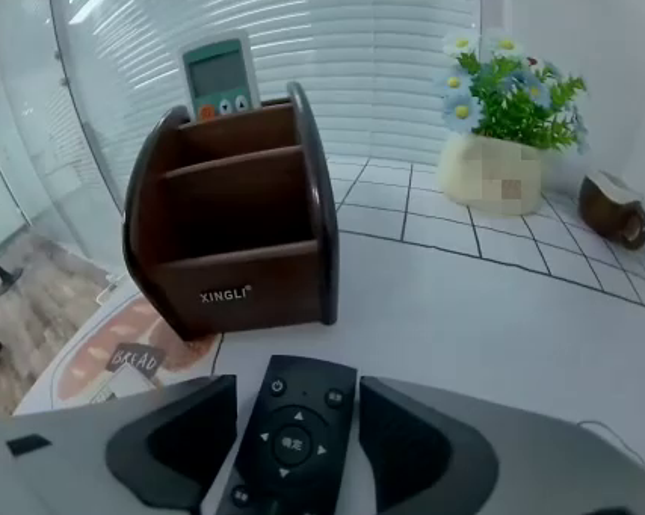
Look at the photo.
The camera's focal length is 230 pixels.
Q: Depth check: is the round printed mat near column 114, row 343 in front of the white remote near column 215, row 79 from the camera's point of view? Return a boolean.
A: true
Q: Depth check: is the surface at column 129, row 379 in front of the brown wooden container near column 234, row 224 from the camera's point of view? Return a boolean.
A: true
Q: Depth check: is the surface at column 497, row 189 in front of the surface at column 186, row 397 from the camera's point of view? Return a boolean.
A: false
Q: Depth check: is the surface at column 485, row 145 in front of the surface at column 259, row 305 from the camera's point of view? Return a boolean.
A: false
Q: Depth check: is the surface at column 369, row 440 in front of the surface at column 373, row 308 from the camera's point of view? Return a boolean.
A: true
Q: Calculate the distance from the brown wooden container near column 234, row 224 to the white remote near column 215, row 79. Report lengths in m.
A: around 0.120 meters
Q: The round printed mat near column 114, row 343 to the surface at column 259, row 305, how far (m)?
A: around 0.120 meters
